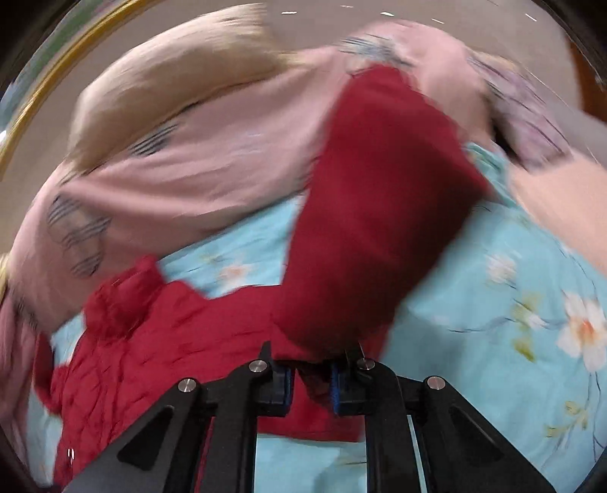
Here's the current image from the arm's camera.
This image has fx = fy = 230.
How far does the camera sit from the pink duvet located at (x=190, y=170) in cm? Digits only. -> 38
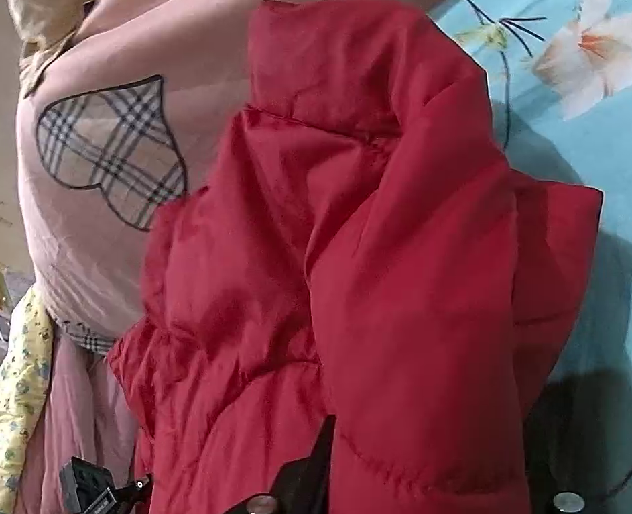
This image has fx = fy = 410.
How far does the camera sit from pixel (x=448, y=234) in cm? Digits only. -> 8
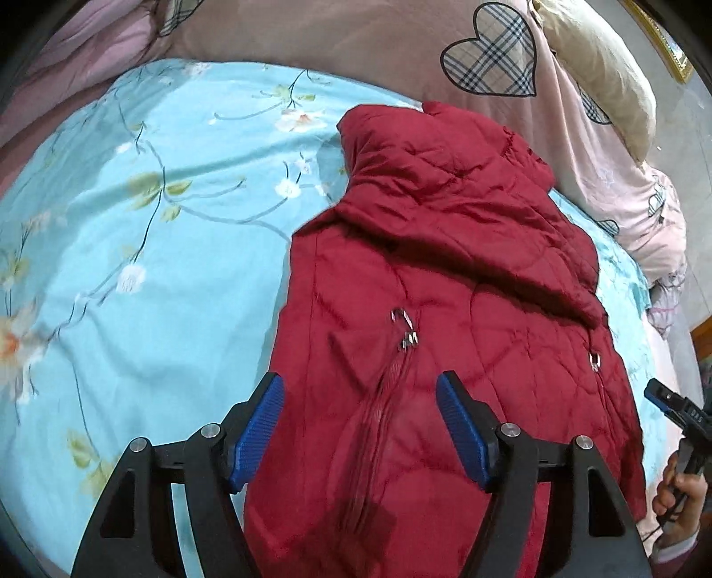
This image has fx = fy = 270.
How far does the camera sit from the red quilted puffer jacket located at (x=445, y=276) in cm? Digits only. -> 23
